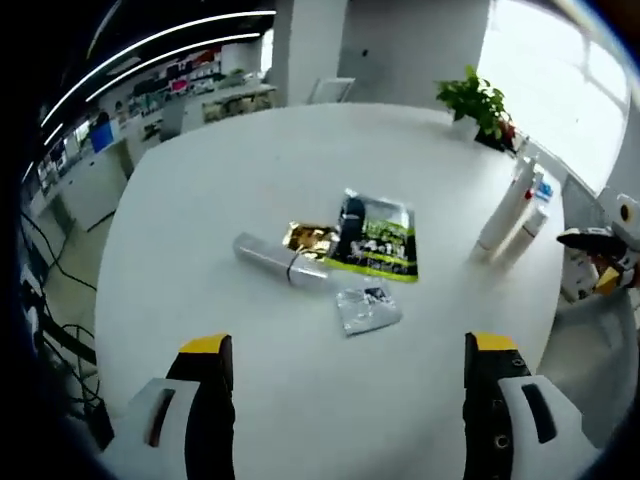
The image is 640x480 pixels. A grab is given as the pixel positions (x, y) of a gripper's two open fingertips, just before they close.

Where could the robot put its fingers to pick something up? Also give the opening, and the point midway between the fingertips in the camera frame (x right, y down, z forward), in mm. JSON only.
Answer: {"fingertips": [[262, 286], [287, 246]], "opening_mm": 63, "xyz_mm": [-76, 22, 239]}

